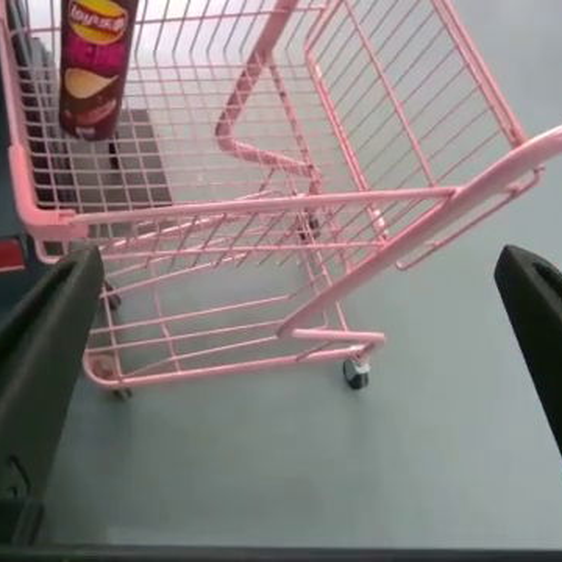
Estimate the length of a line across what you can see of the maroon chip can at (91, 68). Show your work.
Actual size ~ 6.1 cm
Opposite edges: (61, 66), (126, 71)
Apparent size = sqrt((126 - 61)**2 + (71 - 66)**2) = 65 px
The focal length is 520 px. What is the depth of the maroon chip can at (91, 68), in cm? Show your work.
Depth = focal length * actual size / apparent size = 520 * 6.1 / 65 = 48.8 cm
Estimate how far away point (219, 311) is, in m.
1.176
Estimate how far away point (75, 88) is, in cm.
51.4
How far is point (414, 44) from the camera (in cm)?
175.1
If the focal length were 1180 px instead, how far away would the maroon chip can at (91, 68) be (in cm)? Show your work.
Depth = focal length * actual size / apparent size = 1180 * 6.1 / 65 = 110.7 cm
